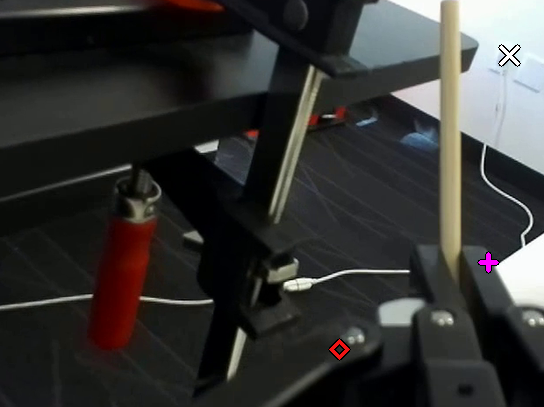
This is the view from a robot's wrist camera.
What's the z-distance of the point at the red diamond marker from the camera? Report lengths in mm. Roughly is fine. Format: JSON {"answer_mm": 114}
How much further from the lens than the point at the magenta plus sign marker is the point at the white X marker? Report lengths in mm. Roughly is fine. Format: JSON {"answer_mm": 2747}
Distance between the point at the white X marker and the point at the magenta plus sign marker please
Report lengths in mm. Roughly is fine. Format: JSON {"answer_mm": 3022}
